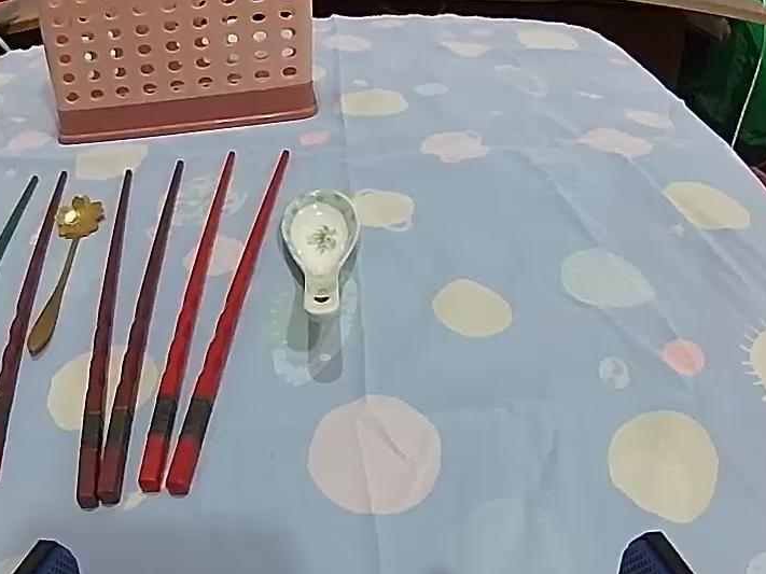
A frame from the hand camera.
Query: If the column index for the gold spoon at (60, 274) were accidentally copied from the ceramic spoon at (319, 252), would it be too small or too large, with columns numbered left to right?
Result: too large
Query: Suppose a bug flipped the camera feed horizontally. Would the gold spoon at (60, 274) then show up to the left or right of the ceramic spoon at (319, 252)?
Result: right
